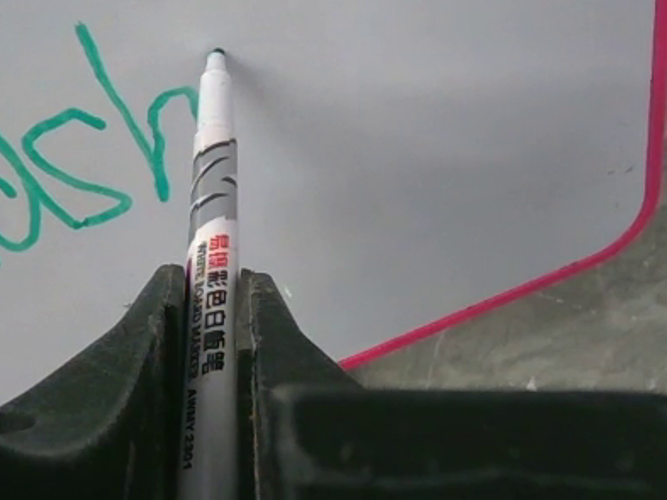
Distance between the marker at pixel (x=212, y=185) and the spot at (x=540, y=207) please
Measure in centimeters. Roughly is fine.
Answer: The distance is about 14 centimeters.
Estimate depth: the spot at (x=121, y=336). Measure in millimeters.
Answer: Around 107 millimeters.
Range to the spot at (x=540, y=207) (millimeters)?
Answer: The camera is 257 millimeters from the spot at (x=540, y=207).
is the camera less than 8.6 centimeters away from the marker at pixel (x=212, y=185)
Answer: nope
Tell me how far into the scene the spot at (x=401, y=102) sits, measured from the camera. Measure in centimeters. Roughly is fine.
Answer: I'd say 21 centimeters.
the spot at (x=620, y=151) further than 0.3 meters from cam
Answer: nope
